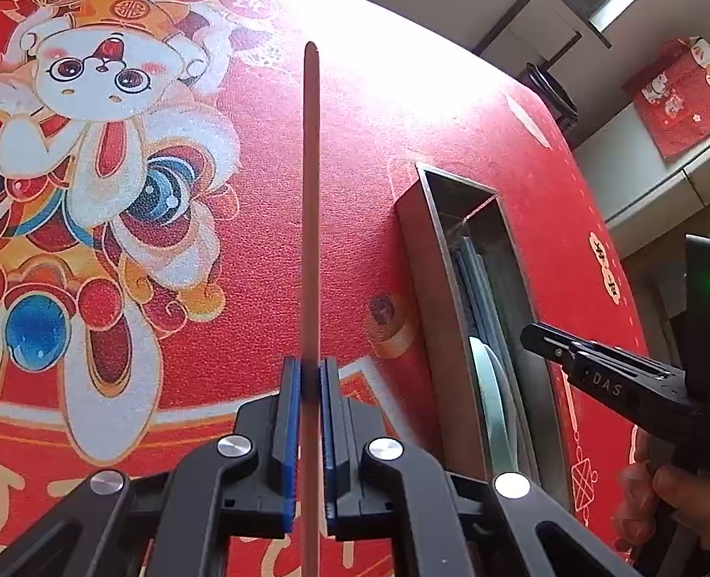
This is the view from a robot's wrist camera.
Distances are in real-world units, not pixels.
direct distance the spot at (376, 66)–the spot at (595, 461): 47.6 cm
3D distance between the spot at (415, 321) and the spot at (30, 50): 35.1 cm
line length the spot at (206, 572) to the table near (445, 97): 51.6 cm
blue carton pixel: Can't see any blue carton
